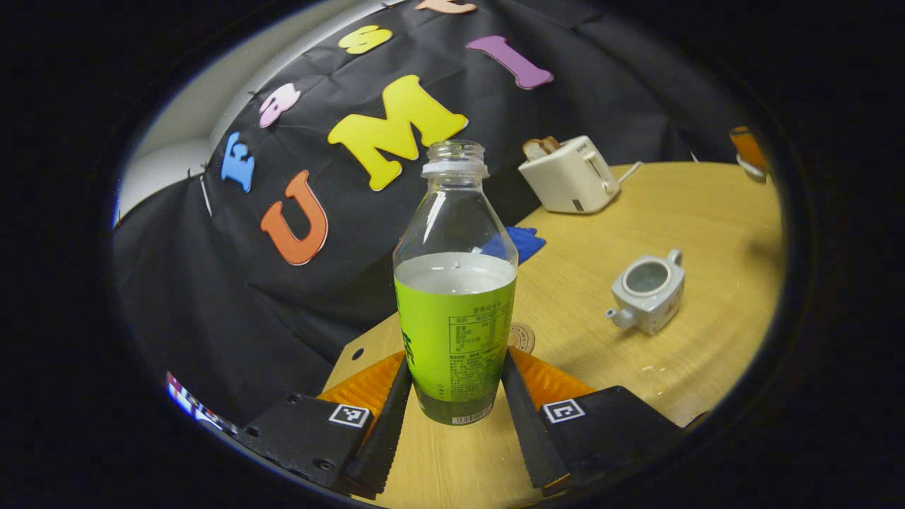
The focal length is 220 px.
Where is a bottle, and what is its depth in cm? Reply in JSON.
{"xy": [454, 255], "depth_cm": 8.8}
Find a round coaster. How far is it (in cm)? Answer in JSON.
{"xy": [520, 331], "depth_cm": 28.5}
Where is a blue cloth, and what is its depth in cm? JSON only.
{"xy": [529, 242], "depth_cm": 47.7}
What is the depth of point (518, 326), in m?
0.297
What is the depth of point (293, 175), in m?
0.534
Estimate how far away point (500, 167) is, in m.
0.513
